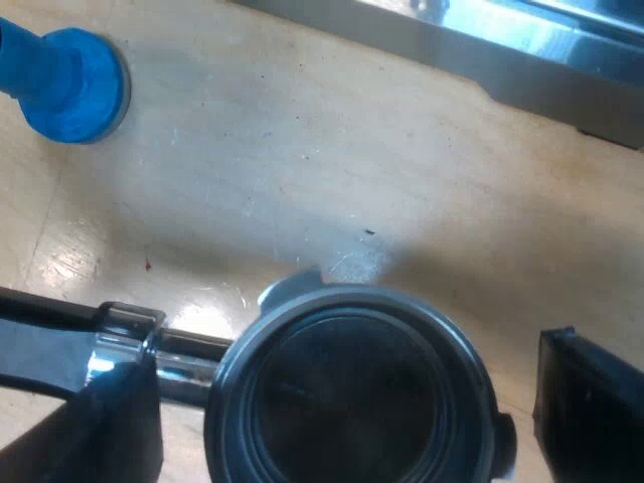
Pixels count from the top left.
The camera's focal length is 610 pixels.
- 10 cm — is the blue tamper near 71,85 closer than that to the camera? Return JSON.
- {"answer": false}
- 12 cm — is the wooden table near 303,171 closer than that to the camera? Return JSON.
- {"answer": false}
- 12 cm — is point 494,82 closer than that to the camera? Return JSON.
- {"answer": false}
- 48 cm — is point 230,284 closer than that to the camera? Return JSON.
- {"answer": true}
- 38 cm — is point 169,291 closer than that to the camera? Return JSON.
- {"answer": true}
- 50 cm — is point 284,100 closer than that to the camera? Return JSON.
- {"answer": true}
